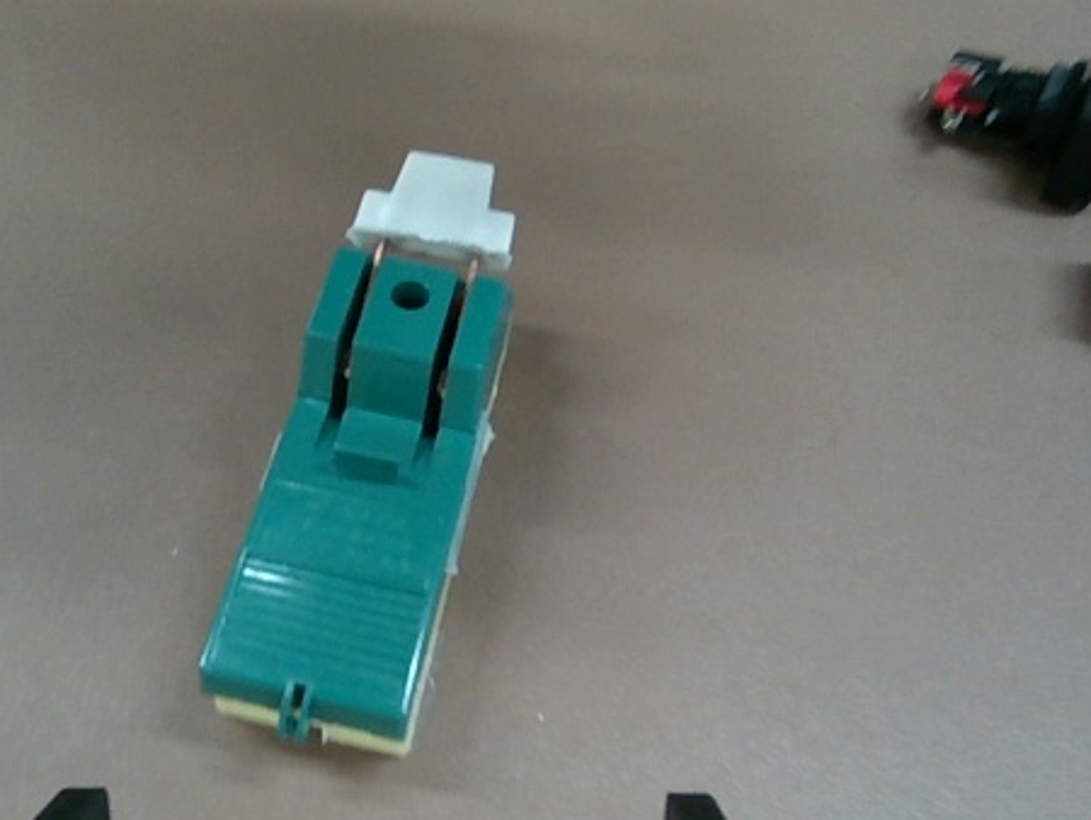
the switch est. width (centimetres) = 4.4
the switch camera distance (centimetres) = 19.8
